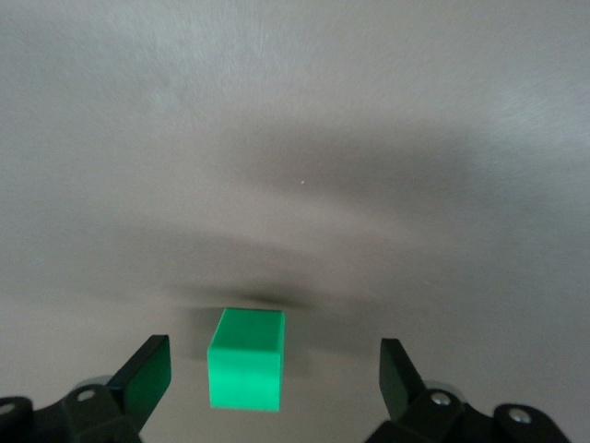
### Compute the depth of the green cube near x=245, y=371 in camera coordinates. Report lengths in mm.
About 167 mm from the camera.

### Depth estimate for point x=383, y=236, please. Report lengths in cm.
I'd estimate 18.2 cm.

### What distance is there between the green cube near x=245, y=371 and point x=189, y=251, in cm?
Around 6.8 cm.

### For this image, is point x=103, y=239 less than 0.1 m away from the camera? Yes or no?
No

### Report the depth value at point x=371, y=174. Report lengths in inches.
Looks like 6.8 in.

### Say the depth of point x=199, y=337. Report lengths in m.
Roughly 0.207 m.

